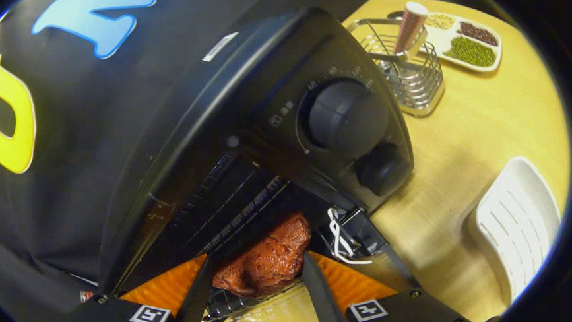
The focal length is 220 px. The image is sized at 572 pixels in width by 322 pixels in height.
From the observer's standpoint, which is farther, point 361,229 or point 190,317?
point 361,229

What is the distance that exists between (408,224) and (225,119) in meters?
0.188

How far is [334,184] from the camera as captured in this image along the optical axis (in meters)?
0.122

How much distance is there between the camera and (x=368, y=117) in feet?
0.263

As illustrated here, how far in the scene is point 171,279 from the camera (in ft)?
0.291

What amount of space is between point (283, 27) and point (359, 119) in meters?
0.048

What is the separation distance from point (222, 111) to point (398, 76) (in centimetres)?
20.3

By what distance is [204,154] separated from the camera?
74 mm

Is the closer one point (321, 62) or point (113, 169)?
point (321, 62)

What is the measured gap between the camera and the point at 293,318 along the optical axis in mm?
170

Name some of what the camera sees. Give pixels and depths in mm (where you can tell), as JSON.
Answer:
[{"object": "electric oven", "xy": [251, 146], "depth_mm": 81}, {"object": "food", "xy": [263, 258]}]

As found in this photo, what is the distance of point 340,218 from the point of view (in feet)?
0.550

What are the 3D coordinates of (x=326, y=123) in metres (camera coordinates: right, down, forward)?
(0.016, -0.016, 0.079)

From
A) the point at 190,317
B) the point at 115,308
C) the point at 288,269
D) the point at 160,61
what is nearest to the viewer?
the point at 115,308

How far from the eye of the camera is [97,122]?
274 mm

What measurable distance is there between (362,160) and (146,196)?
0.116 m

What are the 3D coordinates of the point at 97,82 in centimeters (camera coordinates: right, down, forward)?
(-32.5, -17.1, 23.9)

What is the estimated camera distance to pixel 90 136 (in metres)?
0.276
